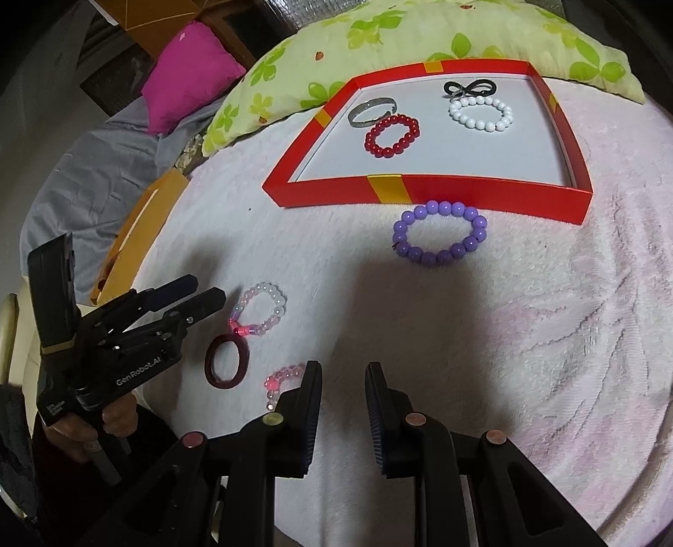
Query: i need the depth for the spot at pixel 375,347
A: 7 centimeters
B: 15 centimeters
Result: B
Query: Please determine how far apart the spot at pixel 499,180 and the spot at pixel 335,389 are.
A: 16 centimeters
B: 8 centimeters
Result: A
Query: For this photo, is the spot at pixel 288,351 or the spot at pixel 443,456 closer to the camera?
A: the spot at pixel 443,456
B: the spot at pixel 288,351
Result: A
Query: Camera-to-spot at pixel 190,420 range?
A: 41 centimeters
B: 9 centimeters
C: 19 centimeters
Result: C
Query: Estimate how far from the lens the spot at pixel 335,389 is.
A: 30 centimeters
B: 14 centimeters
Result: B
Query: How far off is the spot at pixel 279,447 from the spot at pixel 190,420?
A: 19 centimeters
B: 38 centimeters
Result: A
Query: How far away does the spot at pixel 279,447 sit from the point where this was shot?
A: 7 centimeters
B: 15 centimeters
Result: A
